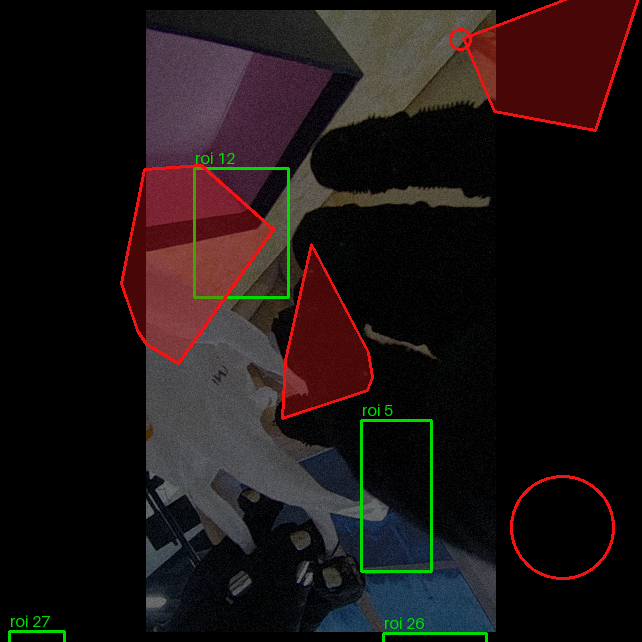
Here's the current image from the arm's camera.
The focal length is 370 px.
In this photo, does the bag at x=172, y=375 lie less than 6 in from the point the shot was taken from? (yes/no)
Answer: no
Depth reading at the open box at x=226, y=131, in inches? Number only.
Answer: 11.0
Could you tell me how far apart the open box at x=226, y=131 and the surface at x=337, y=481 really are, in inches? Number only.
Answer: 21.0
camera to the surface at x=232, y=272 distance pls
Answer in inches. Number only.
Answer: 21.6
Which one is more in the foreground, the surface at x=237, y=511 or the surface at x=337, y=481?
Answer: surface at x=237, y=511
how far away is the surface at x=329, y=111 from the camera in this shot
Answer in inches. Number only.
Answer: 8.8
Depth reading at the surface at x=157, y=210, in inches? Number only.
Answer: 9.8
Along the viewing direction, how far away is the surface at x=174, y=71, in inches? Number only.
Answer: 8.9
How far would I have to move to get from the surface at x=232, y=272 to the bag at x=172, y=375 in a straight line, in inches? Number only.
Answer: 13.7
